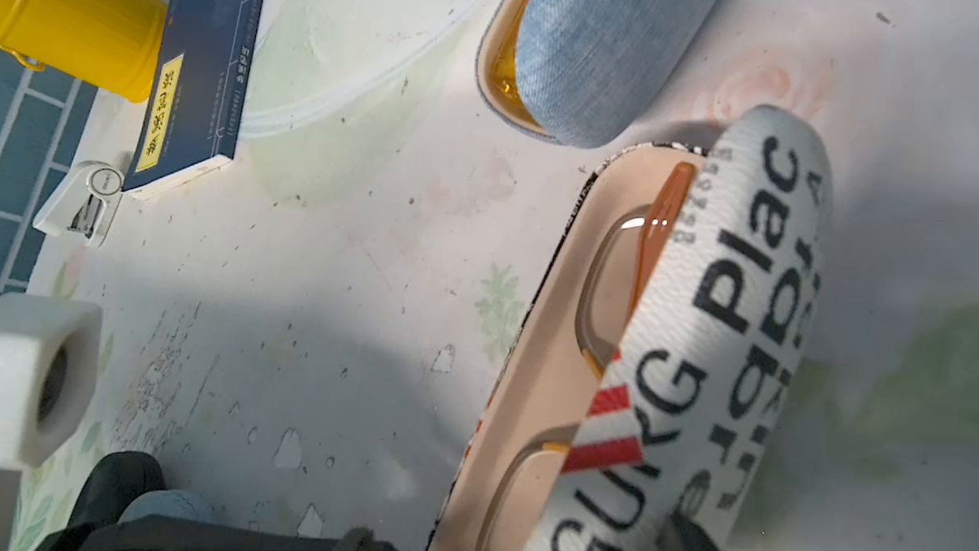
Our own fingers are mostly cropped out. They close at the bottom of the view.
Q1. Left of the end effector or right of it, where's the lid at [727, 271]? Answer in a sentence.
A1. Compared with the jaws, the lid at [727, 271] is off to the right.

Q2. Quick check: fingertips to the lid at [727, 271], along the approach axis, how far (centimetres)? Answer in a sentence.
A2. The remaining forward travel before the fingers are even with the lid at [727, 271] is 1.6 cm.

